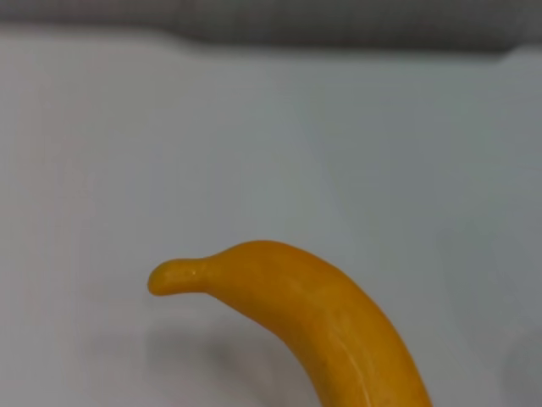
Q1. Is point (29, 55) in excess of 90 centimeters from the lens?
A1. nope

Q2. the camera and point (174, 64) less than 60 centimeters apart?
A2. yep

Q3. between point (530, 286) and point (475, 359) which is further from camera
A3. point (530, 286)

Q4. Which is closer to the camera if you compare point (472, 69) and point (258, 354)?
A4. point (258, 354)

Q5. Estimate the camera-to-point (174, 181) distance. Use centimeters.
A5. 34.5

